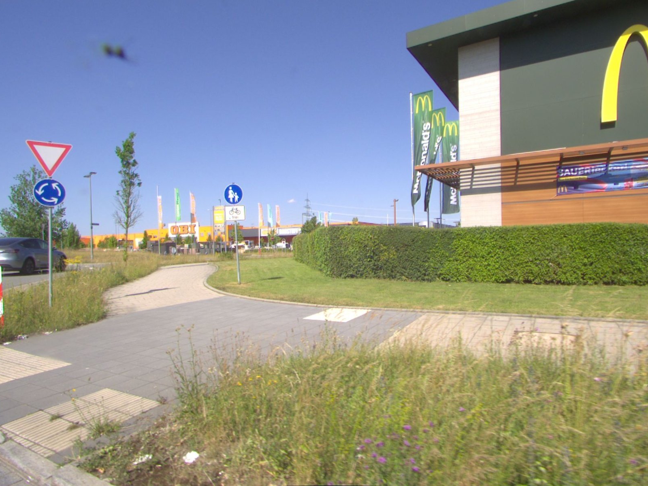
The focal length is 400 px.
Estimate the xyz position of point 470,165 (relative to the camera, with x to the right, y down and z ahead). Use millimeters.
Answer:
(5881, -2958, 15867)

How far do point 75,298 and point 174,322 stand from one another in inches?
122

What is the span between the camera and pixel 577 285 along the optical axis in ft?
30.6

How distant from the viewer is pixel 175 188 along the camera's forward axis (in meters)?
57.5

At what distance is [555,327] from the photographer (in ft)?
18.5

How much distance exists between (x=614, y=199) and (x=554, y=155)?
2.45 metres

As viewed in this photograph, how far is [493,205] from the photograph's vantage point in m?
15.8

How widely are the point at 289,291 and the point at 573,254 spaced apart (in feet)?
22.6

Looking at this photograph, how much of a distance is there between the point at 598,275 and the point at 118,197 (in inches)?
761

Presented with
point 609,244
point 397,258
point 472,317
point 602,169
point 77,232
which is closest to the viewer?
point 472,317

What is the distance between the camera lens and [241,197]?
38.7 ft

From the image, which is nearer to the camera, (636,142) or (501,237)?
(501,237)

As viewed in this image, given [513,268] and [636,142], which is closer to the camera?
[513,268]

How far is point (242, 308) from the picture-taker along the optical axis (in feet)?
27.6

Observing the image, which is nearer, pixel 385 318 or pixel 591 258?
pixel 385 318

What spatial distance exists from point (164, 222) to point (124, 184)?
37.2 meters

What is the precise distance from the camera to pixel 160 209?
178 feet

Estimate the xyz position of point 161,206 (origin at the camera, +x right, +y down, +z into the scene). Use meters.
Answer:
(-22.03, -4.76, 54.37)

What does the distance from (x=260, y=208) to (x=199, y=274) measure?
207ft

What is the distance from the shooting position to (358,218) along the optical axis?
59934 millimetres

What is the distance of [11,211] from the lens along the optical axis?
159ft

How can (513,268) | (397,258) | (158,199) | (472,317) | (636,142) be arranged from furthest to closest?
(158,199) → (636,142) → (397,258) → (513,268) → (472,317)

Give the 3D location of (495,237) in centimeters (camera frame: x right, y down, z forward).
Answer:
(440, -12, 1014)
